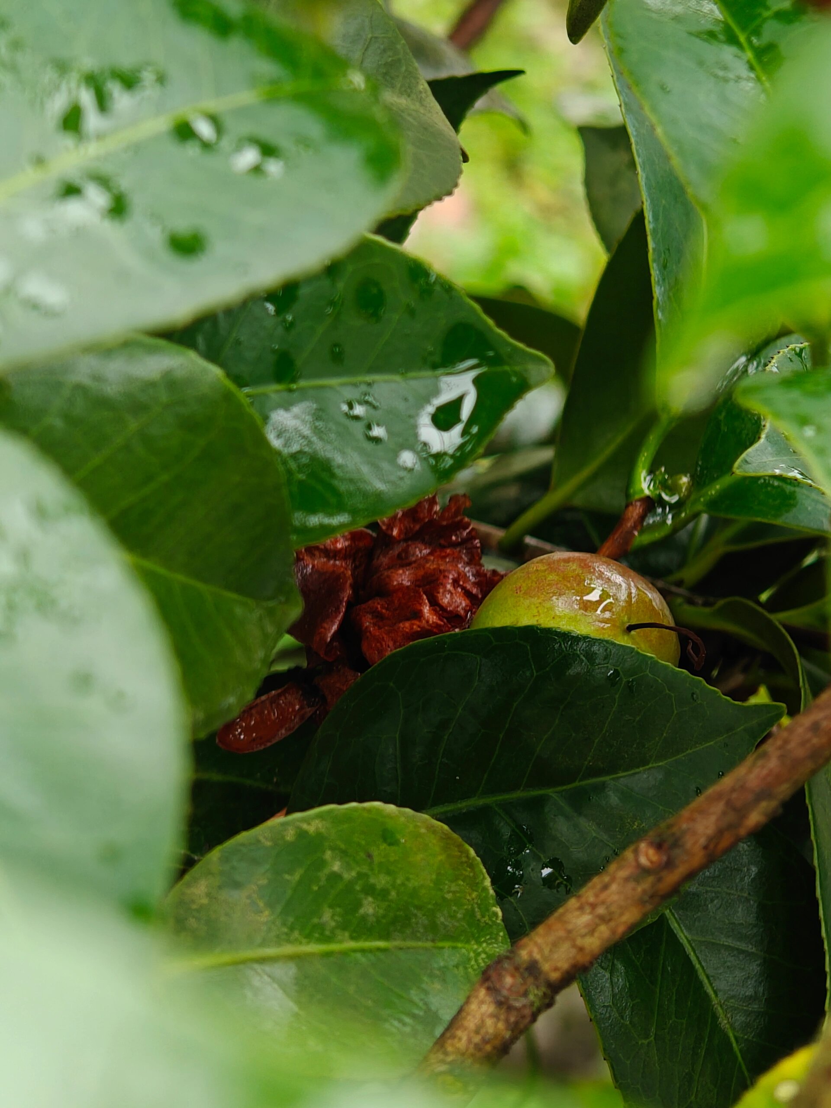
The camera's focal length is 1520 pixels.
Let me know the depth of the spot at x=524, y=587. A rough figure will do. Reply in plain English.
In this image, the depth of the spot at x=524, y=587 is roughly 22cm.
checking depth order, the spot at x=24, y=697 or the glossy green leaf seen at x=529, y=750 nearer the camera? Reply in plain English.
In the comparison between the spot at x=24, y=697 and the glossy green leaf seen at x=529, y=750, the closer to the camera is the spot at x=24, y=697.
Let me know the depth of the withered brown petal seen at x=269, y=718. A rough figure will do. Reply in plain English.
Relative to the camera, the withered brown petal seen at x=269, y=718 sits at a depth of 23cm.
Can you tell me whether the green fruit seen at x=583, y=600 or the spot at x=747, y=232 is closer to the camera? Reply in plain English.
Comparing how far the green fruit seen at x=583, y=600 and the spot at x=747, y=232 are from the camera, the nearer is the spot at x=747, y=232.
